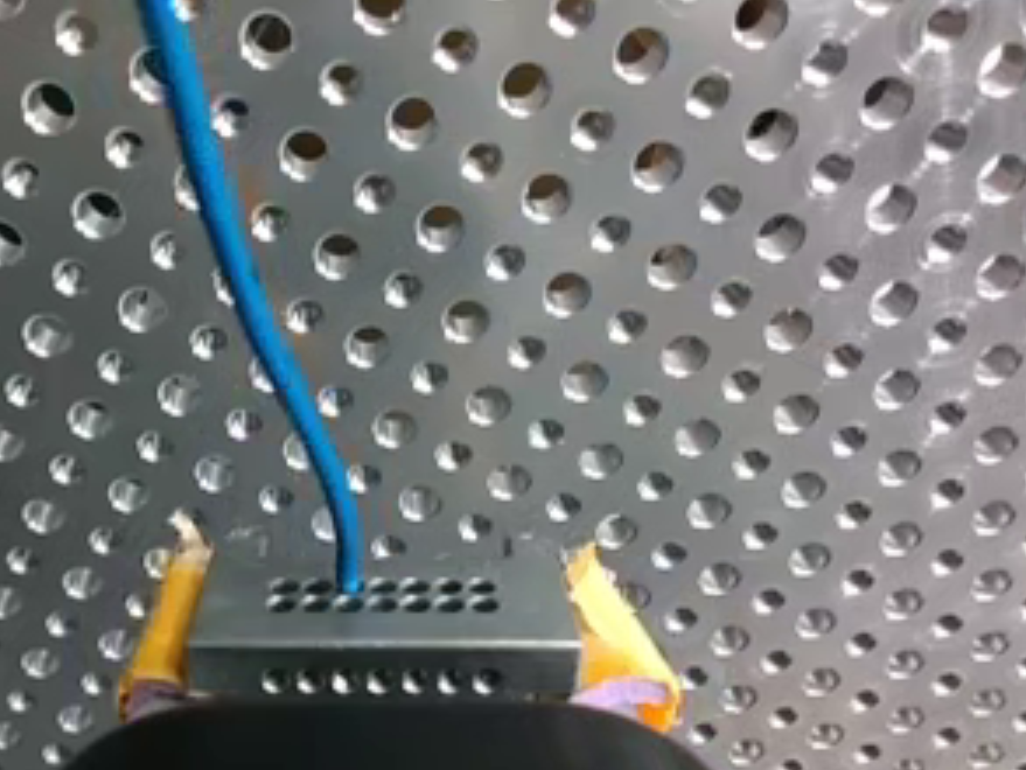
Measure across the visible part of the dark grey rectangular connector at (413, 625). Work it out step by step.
True size ≈ 4.1 cm
Edges: (198, 620), (576, 629)
Size in the image = √((576 - 198)² + (629 - 620)²) = 378 px
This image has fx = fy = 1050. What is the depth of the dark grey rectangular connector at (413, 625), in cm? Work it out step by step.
Depth = focal length · true size / size in the image = 1050 · 4.1 / 378 = 11.4 cm
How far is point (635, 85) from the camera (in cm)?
18.3
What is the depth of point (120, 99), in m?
0.184
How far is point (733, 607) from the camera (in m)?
0.248
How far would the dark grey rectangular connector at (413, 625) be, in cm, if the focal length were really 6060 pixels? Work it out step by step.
Depth = focal length · true size / size in the image = 6060 · 4.1 / 378 = 65.7 cm
